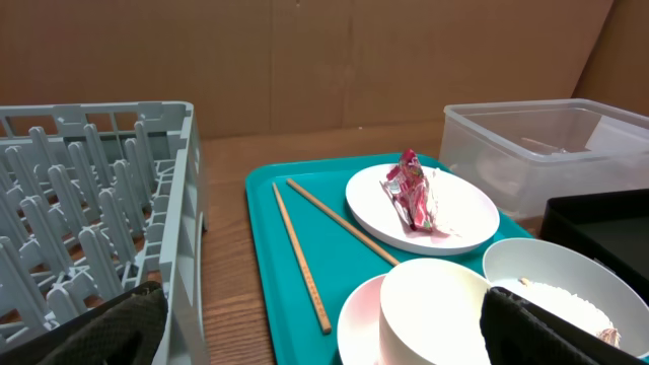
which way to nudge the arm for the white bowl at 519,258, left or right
Right, as far as I can tell.
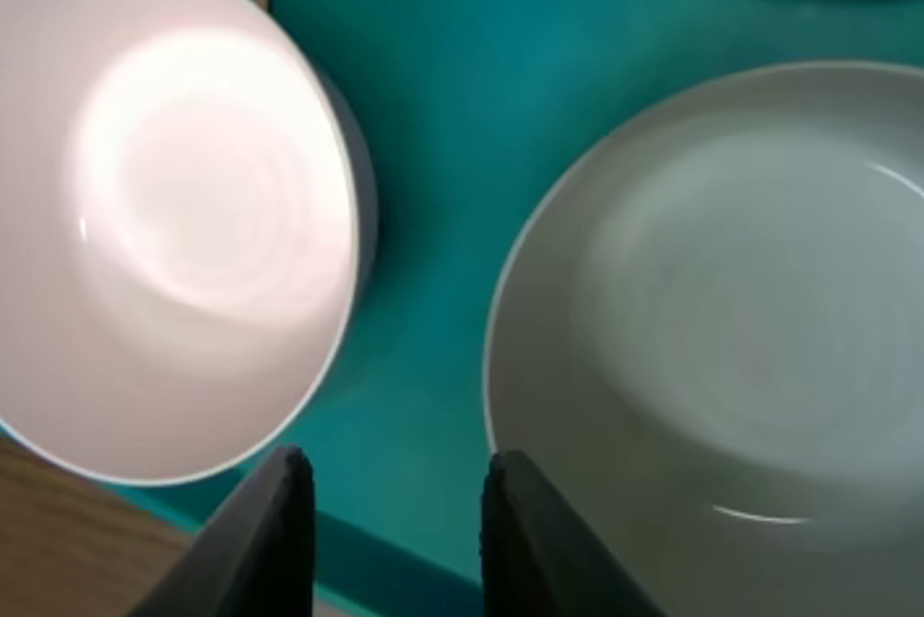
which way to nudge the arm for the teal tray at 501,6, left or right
Right, as far as I can tell.
